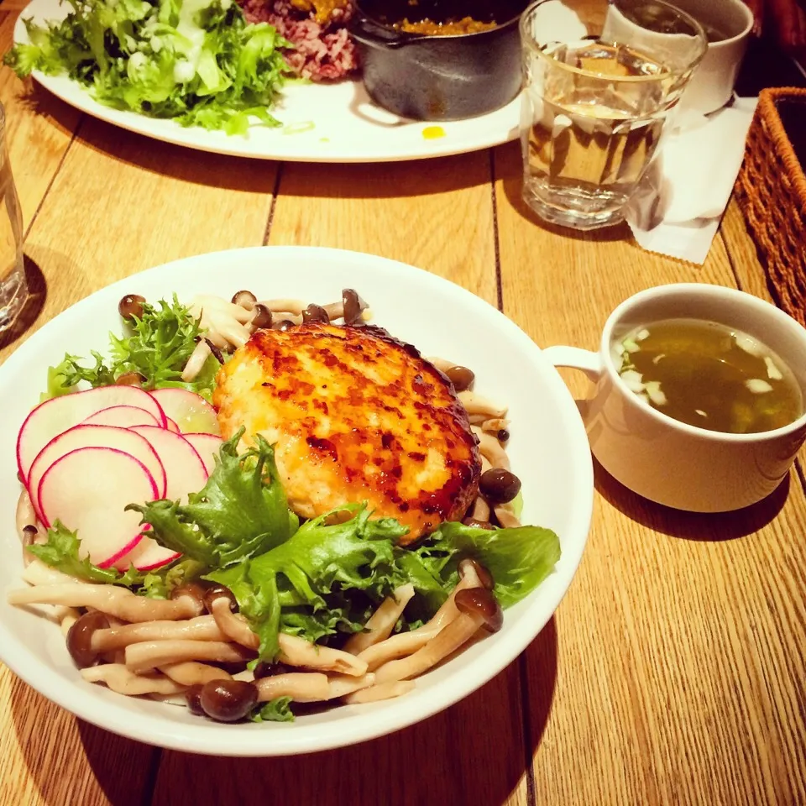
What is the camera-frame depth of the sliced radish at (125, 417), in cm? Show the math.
Edges: (81, 423), (160, 423)
True span parallel to the image plane: about 3.1 cm
Span in the image = 160 - 81 = 79 px
Focal length: about 940 px
Distance from the camera = focal length * true span / span in the image = 940 * 3.1 / 79 = 36.9 cm
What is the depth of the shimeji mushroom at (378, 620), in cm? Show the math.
Edges: (413, 587), (351, 654)
True span parallel to the image plane: about 3.3 cm
Span in the image = sqrt((413 - 351)^2 + (654 - 587)^2) = 91 px
Distance from the camera = focal length * true span / span in the image = 940 * 3.3 / 91 = 34.1 cm
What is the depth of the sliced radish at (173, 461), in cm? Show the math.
Edges: (145, 426), (184, 500)
True span parallel to the image plane: about 3.3 cm
Span in the image = sqrt((184 - 145)^2 + (500 - 426)^2) = 84 px
Distance from the camera = focal length * true span / span in the image = 940 * 3.3 / 84 = 36.9 cm
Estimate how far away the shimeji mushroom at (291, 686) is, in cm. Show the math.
Edges: (254, 685), (329, 685)
True span parallel to the image plane: about 2.5 cm
Span in the image = 329 - 254 = 75 px
Distance from the camera = focal length * true span / span in the image = 940 * 2.5 / 75 = 31.3 cm
